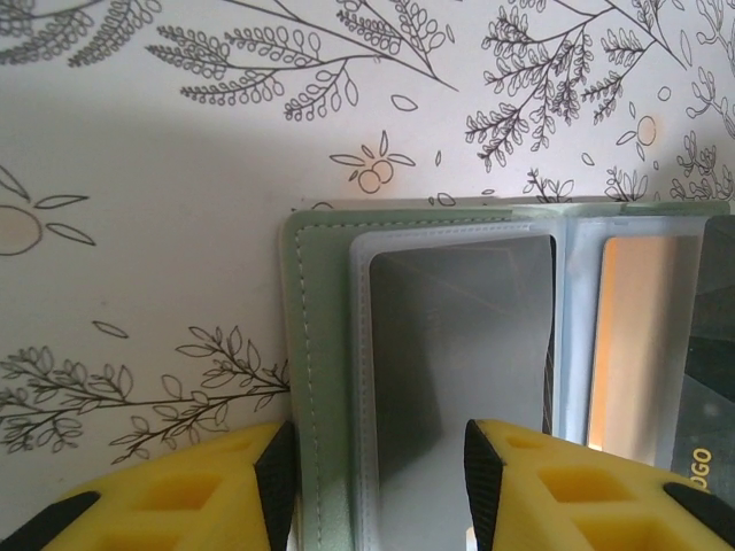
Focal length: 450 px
For the TCP to reach the orange card at (637,333), what translation is needed in the TCP frame? Use meters. Roughly is fine. Answer in JSON. Count left and up and forward as positive.
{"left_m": -0.08, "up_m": 0.00, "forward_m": 0.04}
Estimate how far the dark grey card at (459,333) sits to the left or right of the gripper tips. Use meters. Roughly is fine. Answer in JSON. Count left as positive.
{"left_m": -0.02}
Is the dark grey card at (459,333) still farther away than 0.03 m along the line the tool tip is pointing? Answer in JSON.
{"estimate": false}
